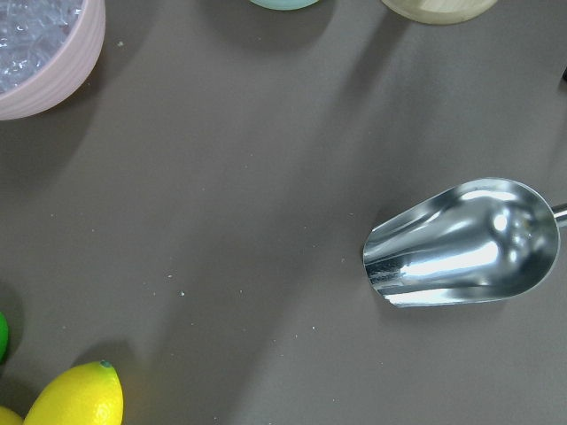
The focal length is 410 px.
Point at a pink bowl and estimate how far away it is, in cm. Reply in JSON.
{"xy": [69, 66], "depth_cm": 31.5}
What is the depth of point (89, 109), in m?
0.389
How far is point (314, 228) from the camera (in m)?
0.368
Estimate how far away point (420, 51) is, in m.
0.392
